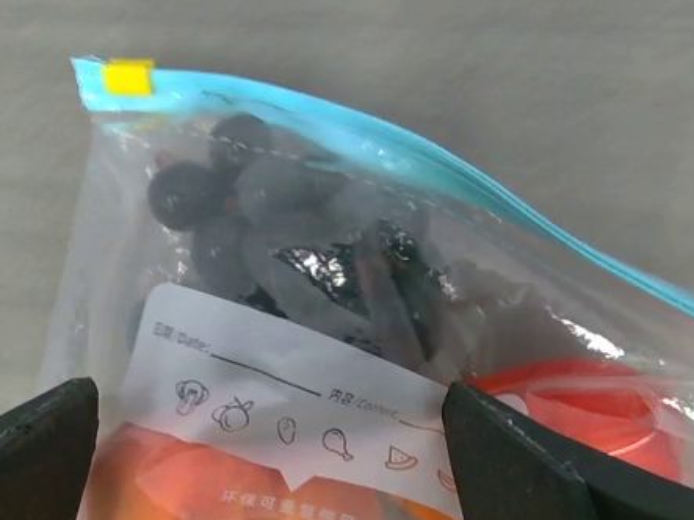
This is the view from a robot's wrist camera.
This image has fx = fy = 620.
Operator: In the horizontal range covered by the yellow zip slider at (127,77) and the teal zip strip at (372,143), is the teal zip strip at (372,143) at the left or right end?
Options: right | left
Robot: right
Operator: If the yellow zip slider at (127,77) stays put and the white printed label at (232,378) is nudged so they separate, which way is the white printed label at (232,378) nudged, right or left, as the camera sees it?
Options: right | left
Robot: right
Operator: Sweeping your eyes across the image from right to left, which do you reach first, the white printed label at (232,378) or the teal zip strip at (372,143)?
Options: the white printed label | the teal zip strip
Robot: the teal zip strip
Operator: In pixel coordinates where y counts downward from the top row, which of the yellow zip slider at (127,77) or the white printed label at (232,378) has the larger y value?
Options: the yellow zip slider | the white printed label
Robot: the white printed label
